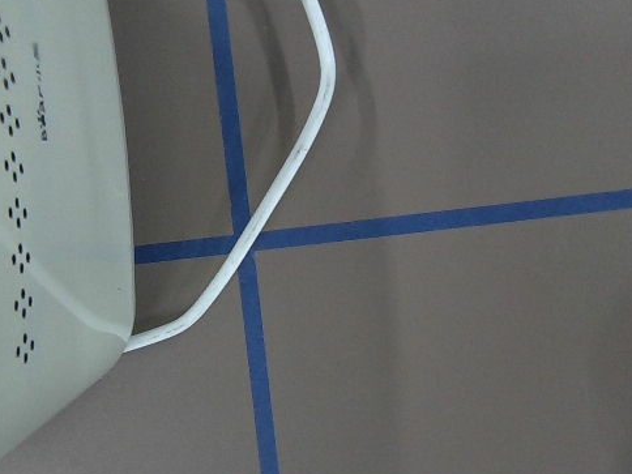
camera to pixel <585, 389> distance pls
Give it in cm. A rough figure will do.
33 centimetres
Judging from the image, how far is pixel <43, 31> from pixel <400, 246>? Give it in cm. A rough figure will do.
20 centimetres
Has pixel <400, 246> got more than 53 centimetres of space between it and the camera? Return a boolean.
false
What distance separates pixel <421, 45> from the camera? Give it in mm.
324 millimetres
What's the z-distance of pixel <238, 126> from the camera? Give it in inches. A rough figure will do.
13 inches
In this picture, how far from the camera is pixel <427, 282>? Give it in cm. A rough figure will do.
33 centimetres
